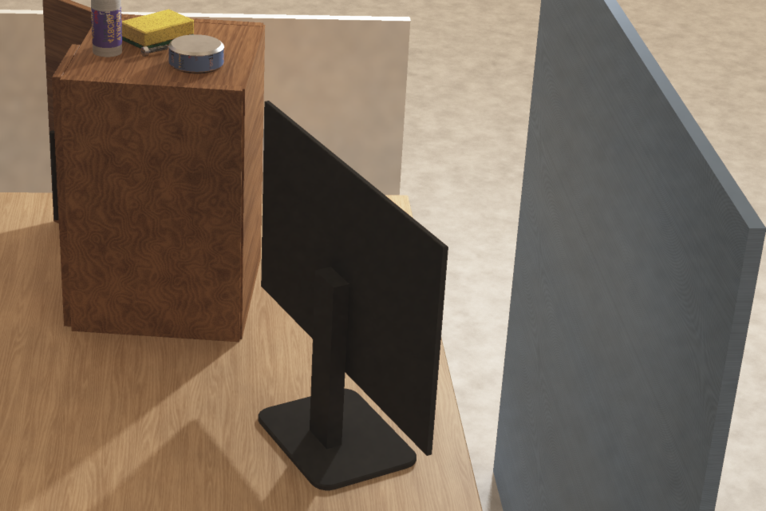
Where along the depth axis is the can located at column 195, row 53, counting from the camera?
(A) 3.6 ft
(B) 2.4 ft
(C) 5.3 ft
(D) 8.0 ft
(D)
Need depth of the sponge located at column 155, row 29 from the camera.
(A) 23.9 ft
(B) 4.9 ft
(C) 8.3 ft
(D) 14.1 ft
(C)
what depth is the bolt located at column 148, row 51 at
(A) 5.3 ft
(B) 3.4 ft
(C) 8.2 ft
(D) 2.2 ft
(C)
